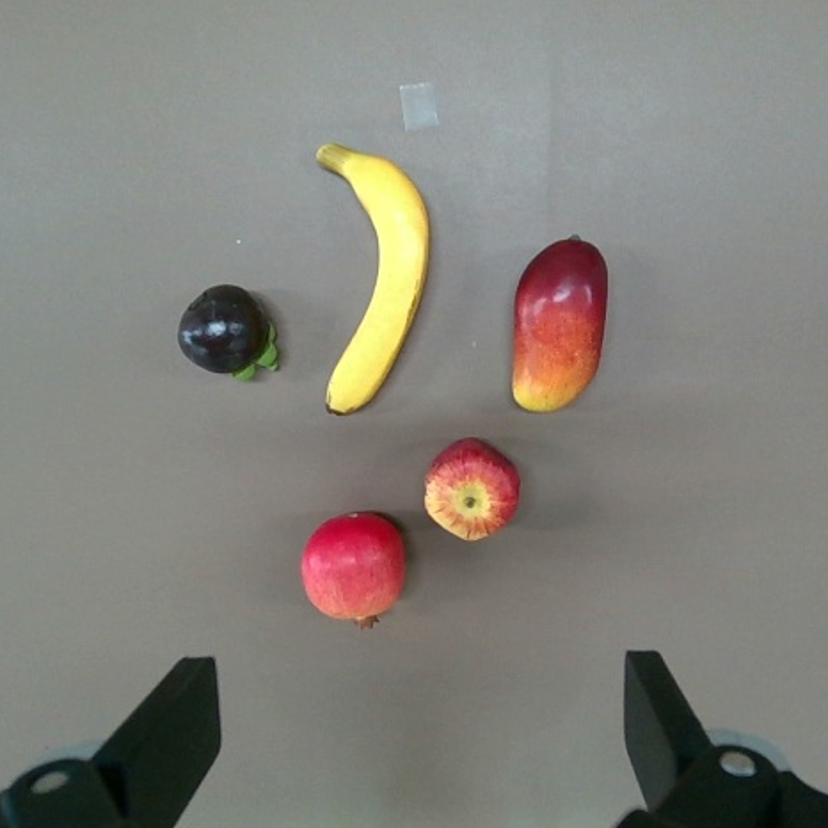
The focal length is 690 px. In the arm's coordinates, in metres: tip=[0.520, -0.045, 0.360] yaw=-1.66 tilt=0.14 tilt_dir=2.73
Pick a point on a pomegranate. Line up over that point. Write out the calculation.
Pomegranate: at (354, 567)
Spot straight below the gripper: (477, 385)
Gap right in the image ≈ -0.085 m
Gap up in the image ≈ -0.115 m
Image right, in the arm's axes = (cos(yaw), sin(yaw)) = (cos(-1.66), sin(-1.66)) = (-0.089, -0.996)
Image up, in the arm's axes = (-sin(yaw), cos(yaw)) = (0.996, -0.089)
Move = gap right × image right + gap up × image up = -0.085 × (-0.089, -0.996) + (-0.115) × (0.996, -0.089) = (-0.107, 0.095) m
Target = tip + move = (0.520, -0.045) + (-0.107, 0.095) = (0.413, 0.050) m
Length of the move = √((-0.107)² + 0.095²) = 0.143 m
Already lined up (within 0.02 m)? 0.143 ≥ 0.02, so no
